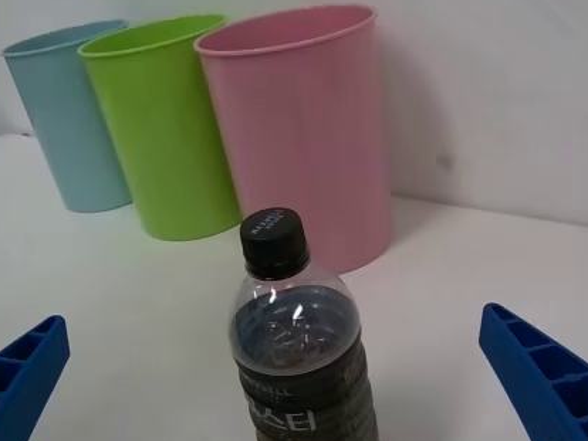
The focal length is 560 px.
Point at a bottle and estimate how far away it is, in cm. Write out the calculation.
Location: (303, 377)
Endpoints: (239, 375), (365, 355)
Apparent span = √((365 − 239)² + (375 − 355)²) = 128 px
Actual span ≈ 6.5 cm
Distance = focal length × actual span ÷ apparent span = 560 × 6.5 ÷ 128 = 28.4 cm
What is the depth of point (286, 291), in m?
0.267
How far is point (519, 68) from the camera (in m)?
0.490
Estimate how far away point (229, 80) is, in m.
0.450
